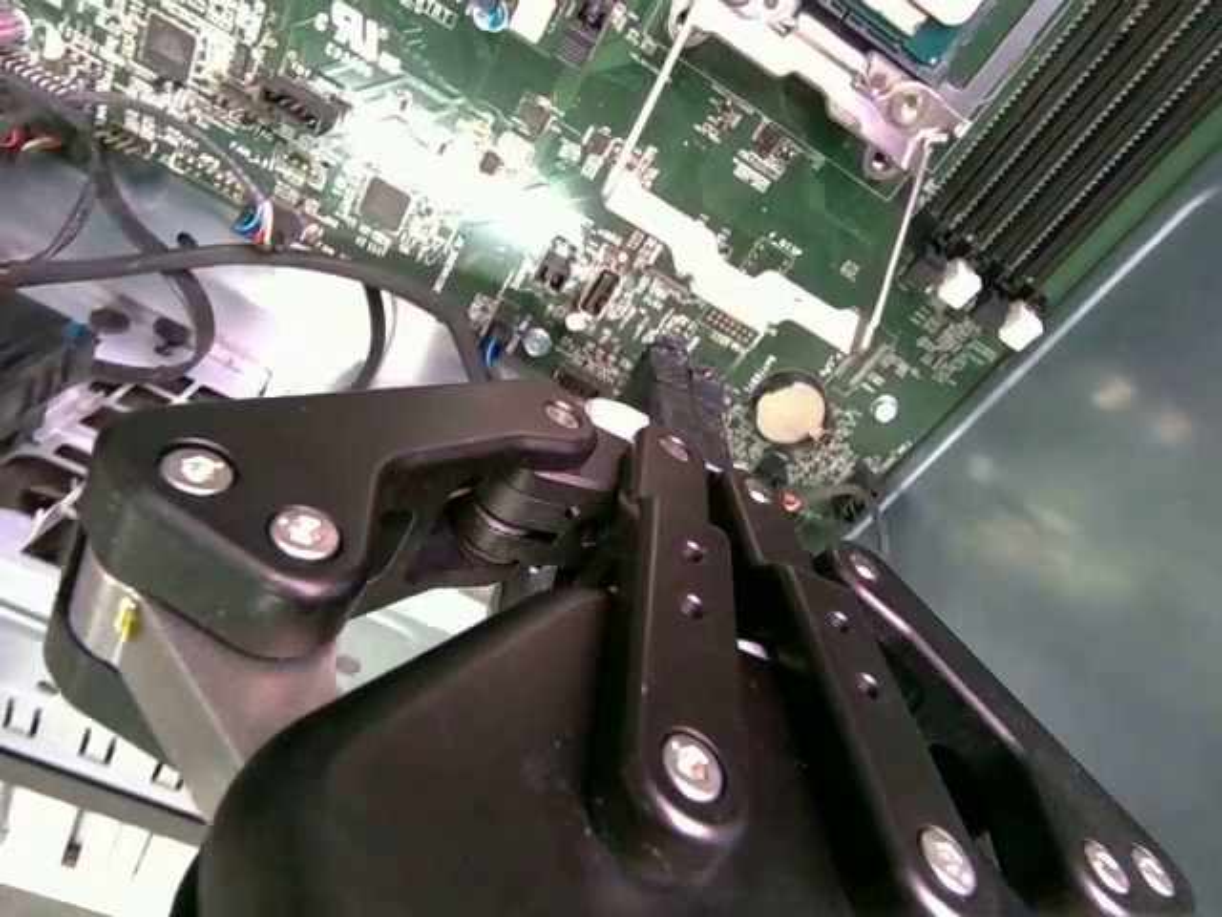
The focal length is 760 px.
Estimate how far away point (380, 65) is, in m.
0.177
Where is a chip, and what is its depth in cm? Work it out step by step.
Position in the image: (167, 48)
Opposite edges: (141, 41), (193, 56)
Size in the image = sqrt((193 - 141)^2 + (56 - 41)^2) = 54 px
Actual size: about 1.2 cm
Depth = focal length * actual size / size in the image = 760 * 1.2 / 54 = 16.9 cm
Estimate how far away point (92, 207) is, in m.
0.194
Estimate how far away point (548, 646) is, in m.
0.077
